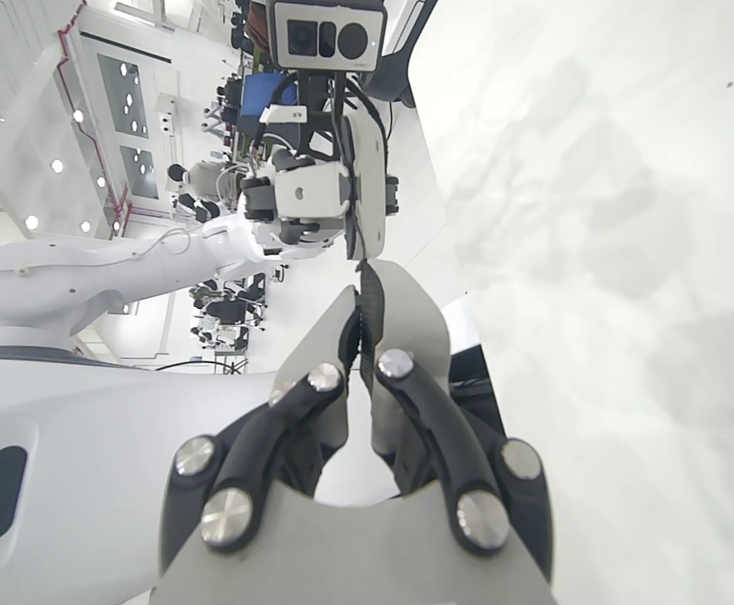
The depth of the point at [680, 41] is 0.169 meters.
In camera coordinates, the point at [450, 274] has a depth of 1.437 meters.
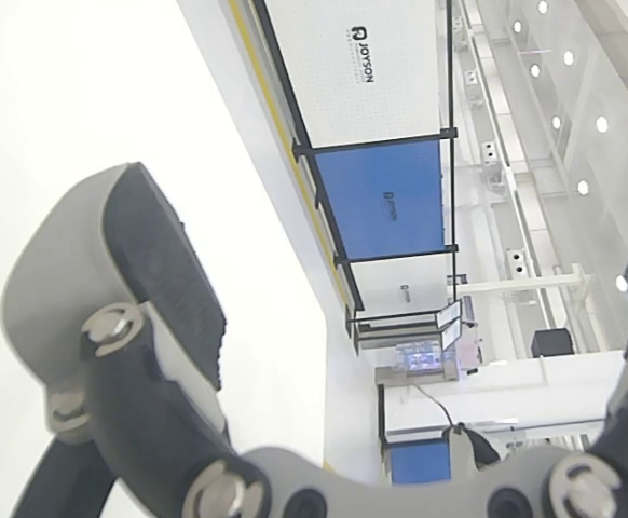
The depth of the point at [193, 141] is 0.494 meters.
In camera coordinates, the point at [343, 297] has a depth of 4.189 meters.
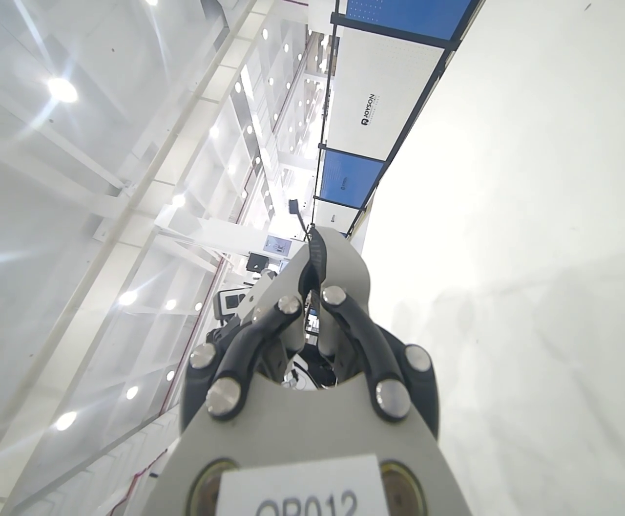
The depth of the point at [276, 89] is 7.541 meters.
In camera coordinates, the point at [456, 386] has a depth of 0.172 meters.
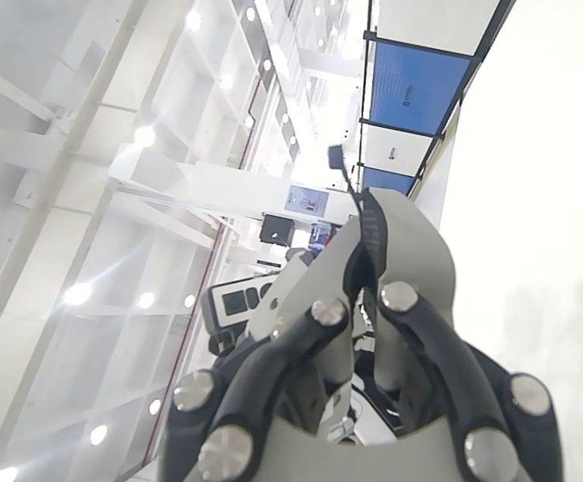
The depth of the point at [513, 59] is 0.354 meters.
In camera coordinates, the point at [64, 20] has a depth of 5.166 meters.
